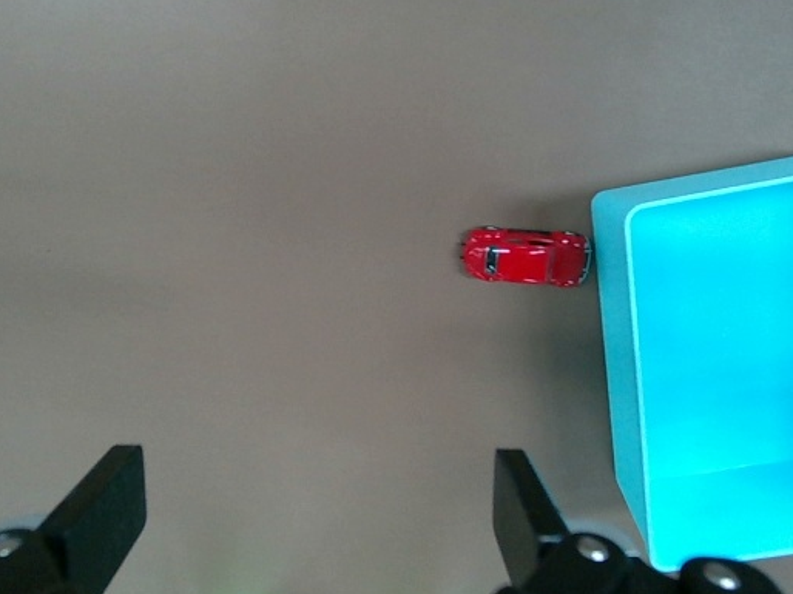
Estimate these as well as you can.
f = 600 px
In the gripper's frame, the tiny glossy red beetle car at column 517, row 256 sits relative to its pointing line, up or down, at 1.0 centimeters up.
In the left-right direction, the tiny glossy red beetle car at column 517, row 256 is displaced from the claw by 14.2 centimeters right.
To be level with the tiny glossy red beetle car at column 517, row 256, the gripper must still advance 34.0 centimeters.
